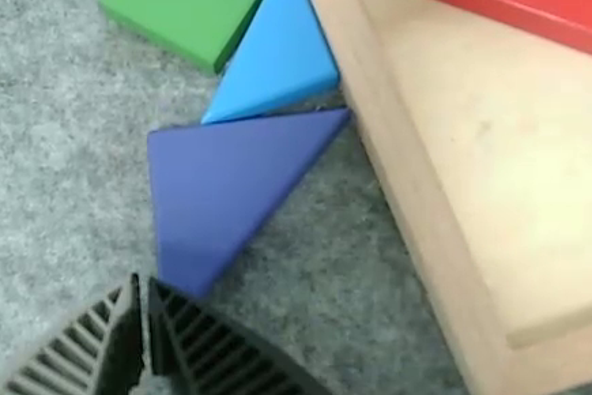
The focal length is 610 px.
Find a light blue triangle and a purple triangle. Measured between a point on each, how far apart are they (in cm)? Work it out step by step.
Light blue triangle: at (283, 64), depth ~ 14.3 cm
Purple triangle: at (222, 177), depth ~ 13.9 cm
Gap across the image ~ 3.0 cm
Depth gap = 14.3 - 13.9 = 0.4 cm
Distance = sqrt(gap across the image**2 + depth gap**2) = sqrt(3.0**2 + 0.4**2) = 3.0 cm
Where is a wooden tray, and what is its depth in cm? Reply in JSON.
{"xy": [504, 136], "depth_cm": 13.9}
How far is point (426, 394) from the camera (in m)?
0.13
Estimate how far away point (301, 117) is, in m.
0.14
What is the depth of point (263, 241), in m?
0.14
